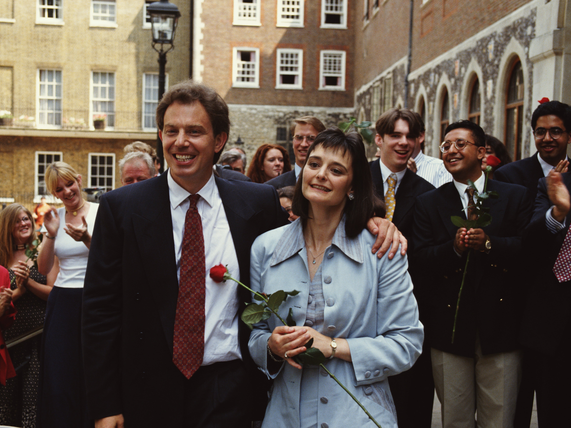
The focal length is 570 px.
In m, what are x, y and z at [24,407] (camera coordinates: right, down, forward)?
(-1.97, 1.46, 4.27)

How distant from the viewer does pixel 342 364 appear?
216 centimetres

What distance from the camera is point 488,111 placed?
11413 millimetres

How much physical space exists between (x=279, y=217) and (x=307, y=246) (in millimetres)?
302

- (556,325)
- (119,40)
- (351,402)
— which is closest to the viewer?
(351,402)

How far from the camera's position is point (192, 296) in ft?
7.33

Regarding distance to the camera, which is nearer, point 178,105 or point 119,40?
point 178,105

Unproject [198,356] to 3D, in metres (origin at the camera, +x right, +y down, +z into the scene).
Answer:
(-0.34, 0.55, 2.20)

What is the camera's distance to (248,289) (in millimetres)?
2150

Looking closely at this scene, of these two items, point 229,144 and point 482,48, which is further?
point 229,144

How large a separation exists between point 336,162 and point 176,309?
85cm

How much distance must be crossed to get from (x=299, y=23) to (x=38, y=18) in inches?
459

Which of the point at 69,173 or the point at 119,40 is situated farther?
the point at 119,40

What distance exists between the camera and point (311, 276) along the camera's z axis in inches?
89.5

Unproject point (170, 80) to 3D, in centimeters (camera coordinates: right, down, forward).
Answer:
(-521, -605, 2570)

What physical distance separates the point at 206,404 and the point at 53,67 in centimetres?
2613

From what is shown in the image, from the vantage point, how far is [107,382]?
2212 mm

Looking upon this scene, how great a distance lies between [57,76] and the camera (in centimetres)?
2545

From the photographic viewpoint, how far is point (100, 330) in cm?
224

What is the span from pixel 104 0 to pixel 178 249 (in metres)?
26.3

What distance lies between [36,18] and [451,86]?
19.6 m

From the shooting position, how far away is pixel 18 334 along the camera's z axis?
433 cm

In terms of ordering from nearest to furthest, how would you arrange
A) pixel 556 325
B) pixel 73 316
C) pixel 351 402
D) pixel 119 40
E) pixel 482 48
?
pixel 351 402 → pixel 556 325 → pixel 73 316 → pixel 482 48 → pixel 119 40
